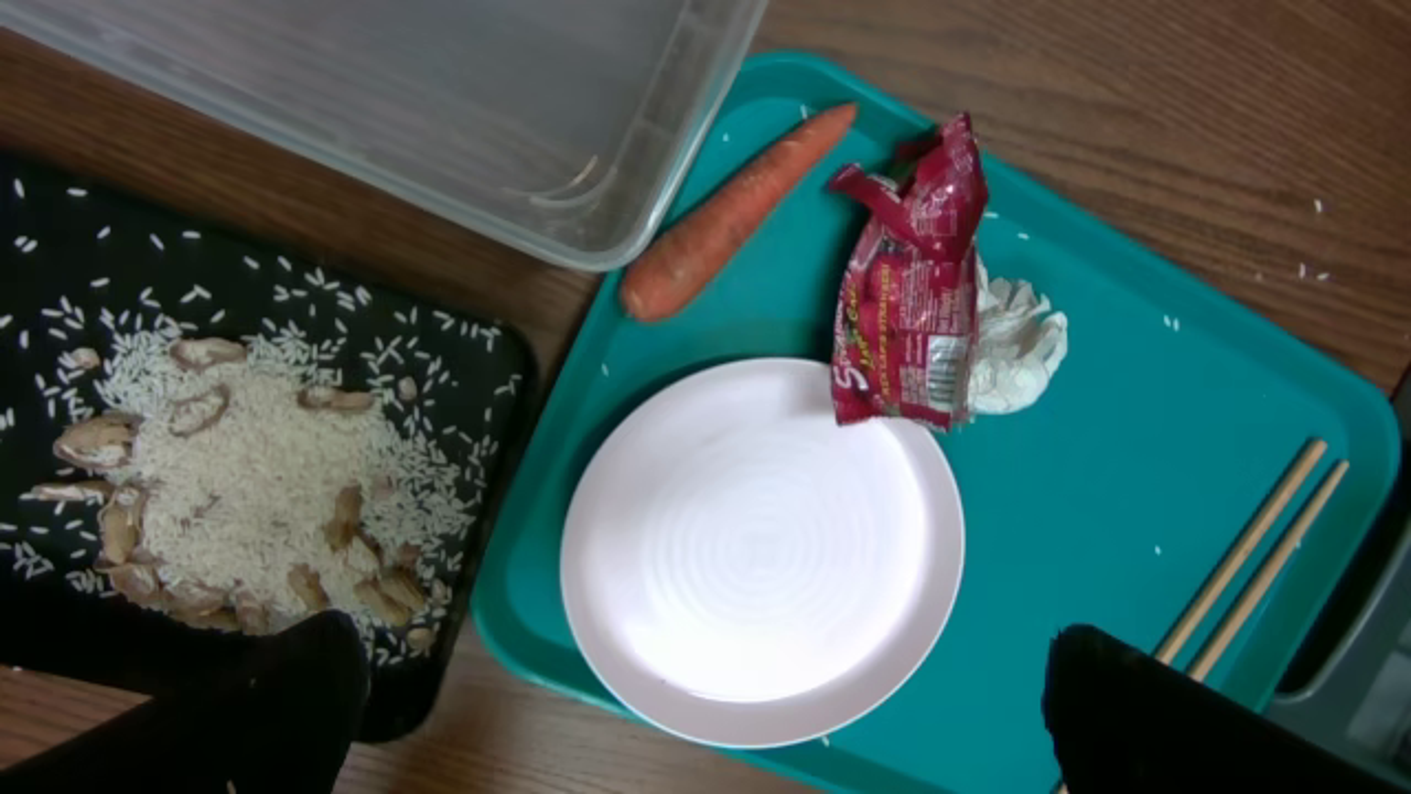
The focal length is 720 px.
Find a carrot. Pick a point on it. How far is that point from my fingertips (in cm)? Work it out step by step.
Where the fingertips would meet: pixel (699, 653), depth ≈ 9.5 cm
Carrot: pixel (688, 254), depth ≈ 29.2 cm
Ahead = object depth - fingertip depth = 29.2 - 9.5 = 19.7 cm
Right of the fingertips ≈ -0.6 cm
Down from the fingertips ≈ -9.3 cm
Straight-line distance = √(ahead² + right² + down²) = √(19.7² + (-0.6)² + (-9.3)²) = 21.8 cm
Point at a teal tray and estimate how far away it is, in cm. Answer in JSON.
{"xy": [1118, 477], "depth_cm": 36.9}
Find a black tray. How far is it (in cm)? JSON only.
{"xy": [76, 636], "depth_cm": 30.1}
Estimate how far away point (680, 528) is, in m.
0.33
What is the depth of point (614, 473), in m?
0.32
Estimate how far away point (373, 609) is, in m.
0.32
